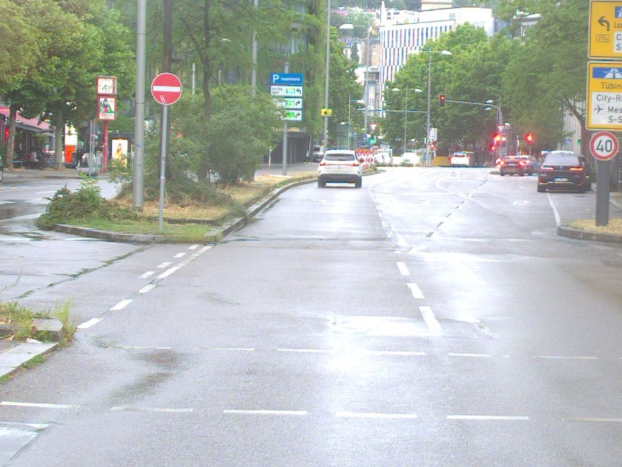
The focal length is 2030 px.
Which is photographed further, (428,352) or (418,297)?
(418,297)

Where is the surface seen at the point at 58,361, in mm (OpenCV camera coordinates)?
(-1897, 953, 15355)

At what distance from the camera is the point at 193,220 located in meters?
42.3

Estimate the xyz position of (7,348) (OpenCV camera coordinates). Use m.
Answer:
(-2.40, 0.90, 16.17)

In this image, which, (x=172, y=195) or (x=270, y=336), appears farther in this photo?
(x=172, y=195)

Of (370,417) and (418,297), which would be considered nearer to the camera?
(370,417)

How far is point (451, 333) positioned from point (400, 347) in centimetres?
141

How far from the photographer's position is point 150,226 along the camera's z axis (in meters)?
39.4

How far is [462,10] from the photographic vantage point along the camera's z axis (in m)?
41.9

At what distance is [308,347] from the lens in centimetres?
1705

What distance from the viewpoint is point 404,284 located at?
85.1 feet

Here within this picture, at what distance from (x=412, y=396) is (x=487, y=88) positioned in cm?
2855

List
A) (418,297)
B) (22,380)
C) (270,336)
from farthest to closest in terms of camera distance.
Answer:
(418,297), (270,336), (22,380)

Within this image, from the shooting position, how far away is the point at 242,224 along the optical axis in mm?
41784

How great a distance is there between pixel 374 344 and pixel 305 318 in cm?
303

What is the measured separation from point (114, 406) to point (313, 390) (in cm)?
171

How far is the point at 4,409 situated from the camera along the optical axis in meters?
12.4

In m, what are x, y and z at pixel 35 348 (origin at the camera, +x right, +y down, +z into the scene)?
(-2.19, 0.90, 16.19)

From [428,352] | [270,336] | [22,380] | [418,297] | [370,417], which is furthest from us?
[418,297]

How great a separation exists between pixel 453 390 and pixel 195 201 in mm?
34443

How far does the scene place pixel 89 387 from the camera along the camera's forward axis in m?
13.8

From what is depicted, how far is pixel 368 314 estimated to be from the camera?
20.8 m

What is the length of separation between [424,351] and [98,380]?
12.2 feet
